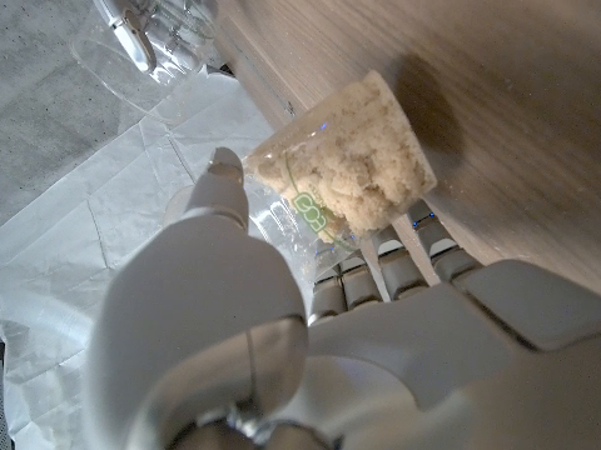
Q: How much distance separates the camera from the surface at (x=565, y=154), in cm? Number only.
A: 8.5
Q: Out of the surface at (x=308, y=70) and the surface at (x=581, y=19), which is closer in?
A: surface at (x=581, y=19)
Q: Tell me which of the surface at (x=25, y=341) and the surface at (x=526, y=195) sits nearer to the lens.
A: surface at (x=526, y=195)
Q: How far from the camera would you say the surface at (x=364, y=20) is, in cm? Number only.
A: 14.1
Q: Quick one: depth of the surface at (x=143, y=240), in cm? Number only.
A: 78.8
